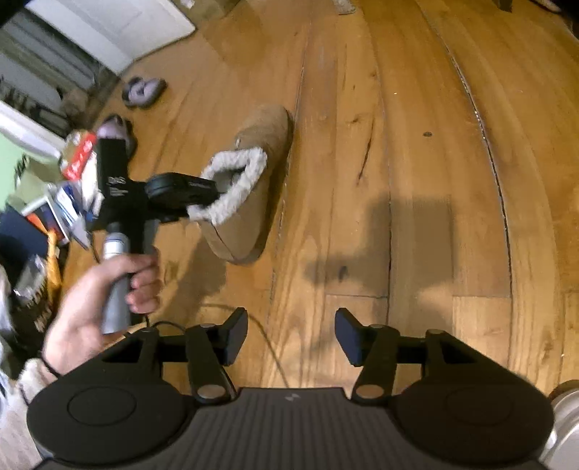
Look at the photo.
- point column 242, row 120 depth beyond the wood floor at column 416, row 145: 13.4 cm
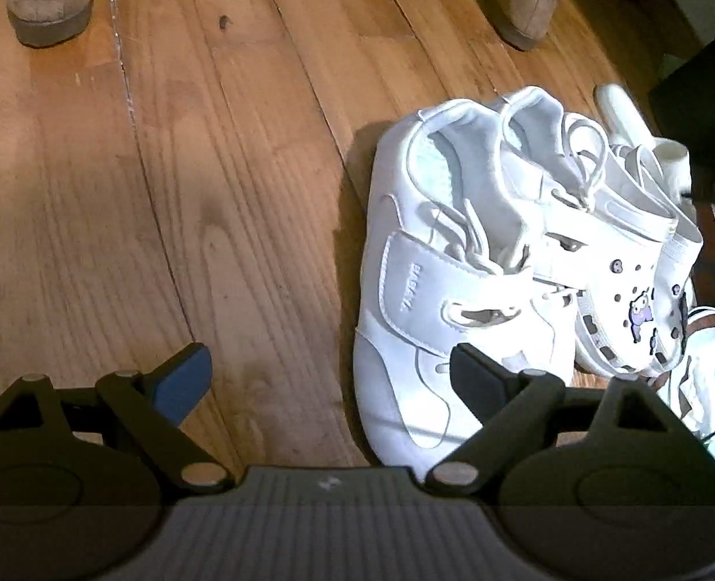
- point column 356, row 283 depth beyond point column 272, row 426: 3.8 cm
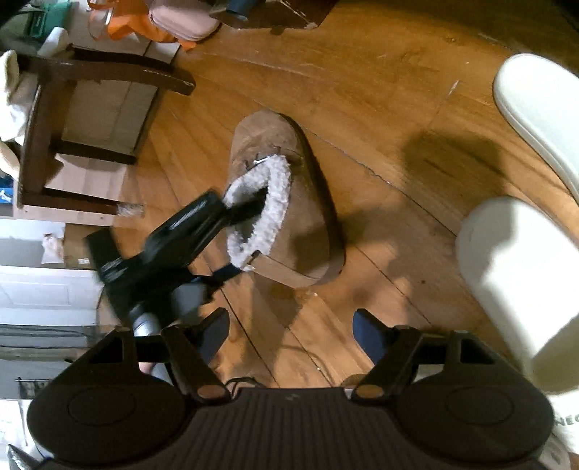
- point column 310, row 266 depth beyond point column 464, row 229: 8.7 cm
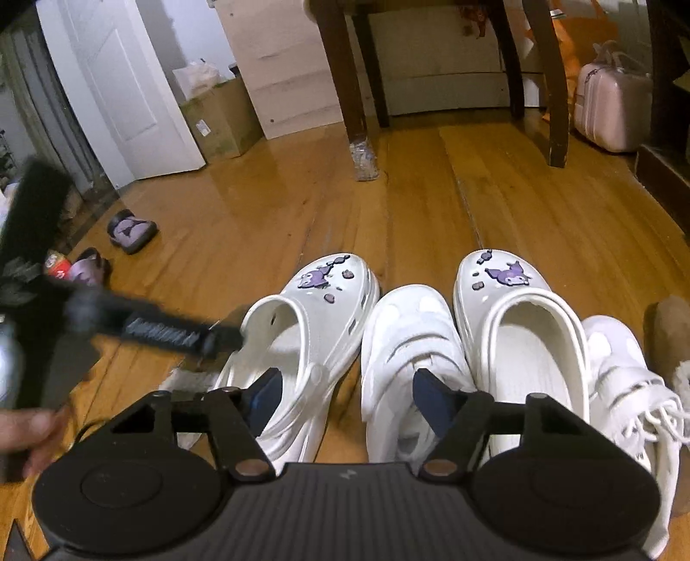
- the brown cardboard box at column 220, row 117 depth beyond the plank wooden floor at column 431, row 190: 33.7 cm
